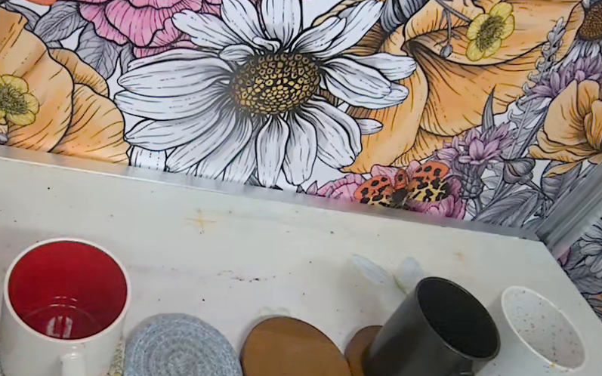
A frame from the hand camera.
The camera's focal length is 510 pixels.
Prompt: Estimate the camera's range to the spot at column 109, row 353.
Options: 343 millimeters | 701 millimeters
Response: 343 millimeters

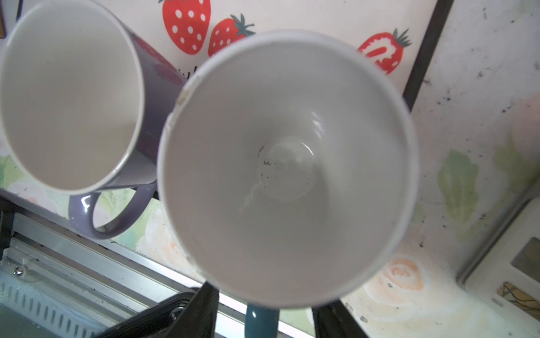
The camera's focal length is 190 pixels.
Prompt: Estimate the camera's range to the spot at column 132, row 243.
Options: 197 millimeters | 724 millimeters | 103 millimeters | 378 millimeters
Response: 197 millimeters

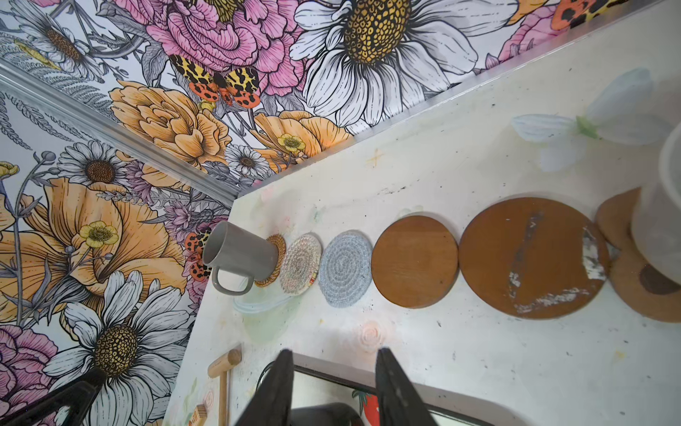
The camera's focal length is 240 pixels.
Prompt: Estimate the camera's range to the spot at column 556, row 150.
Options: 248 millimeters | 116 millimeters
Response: 248 millimeters

